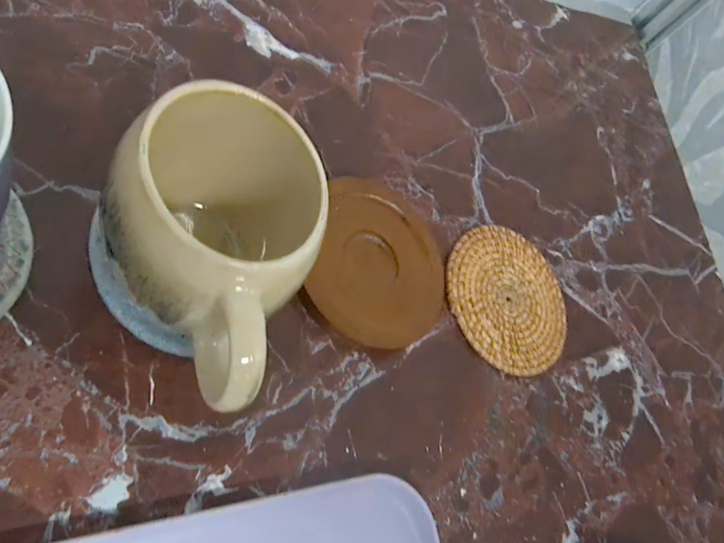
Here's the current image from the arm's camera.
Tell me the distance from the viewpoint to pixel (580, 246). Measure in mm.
About 538 millimeters
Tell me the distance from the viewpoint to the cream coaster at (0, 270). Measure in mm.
About 302 millimeters
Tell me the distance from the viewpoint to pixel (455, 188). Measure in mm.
About 490 millimeters
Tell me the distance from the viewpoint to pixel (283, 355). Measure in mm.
About 366 millimeters
